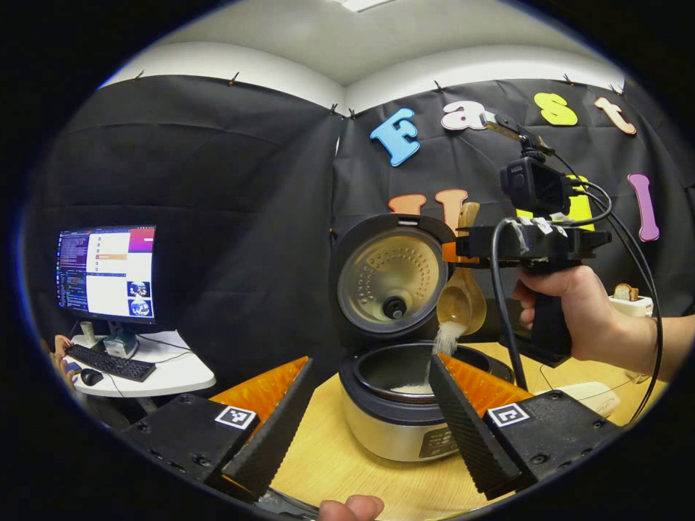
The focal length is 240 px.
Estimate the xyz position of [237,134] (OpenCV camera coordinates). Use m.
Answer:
(-0.456, -0.559, 0.705)

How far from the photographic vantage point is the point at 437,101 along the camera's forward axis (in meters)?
0.744

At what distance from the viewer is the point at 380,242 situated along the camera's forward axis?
31.7cm

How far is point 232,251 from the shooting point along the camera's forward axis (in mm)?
806

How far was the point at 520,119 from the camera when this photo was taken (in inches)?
20.58

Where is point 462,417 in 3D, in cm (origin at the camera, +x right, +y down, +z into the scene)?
(4.7, 7.8, 6.8)

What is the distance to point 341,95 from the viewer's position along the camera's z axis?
1369 mm

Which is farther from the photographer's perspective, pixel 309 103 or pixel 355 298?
pixel 309 103

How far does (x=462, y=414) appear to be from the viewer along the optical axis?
0.068 metres

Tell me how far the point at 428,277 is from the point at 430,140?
0.754 metres

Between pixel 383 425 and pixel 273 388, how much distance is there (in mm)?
175

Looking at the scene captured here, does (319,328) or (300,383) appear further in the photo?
(319,328)

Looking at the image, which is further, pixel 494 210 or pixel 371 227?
pixel 494 210

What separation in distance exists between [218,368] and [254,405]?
35.66 inches

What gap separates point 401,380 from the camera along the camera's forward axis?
32.2 cm

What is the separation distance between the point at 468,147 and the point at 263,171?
810 mm

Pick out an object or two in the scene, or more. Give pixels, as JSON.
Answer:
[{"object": "monitor", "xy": [107, 276]}, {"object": "rice cooker", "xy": [399, 427]}, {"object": "pale dish", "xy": [588, 394]}, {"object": "wooden spoon", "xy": [461, 304]}]

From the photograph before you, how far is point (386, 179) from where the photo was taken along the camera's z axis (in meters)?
0.901
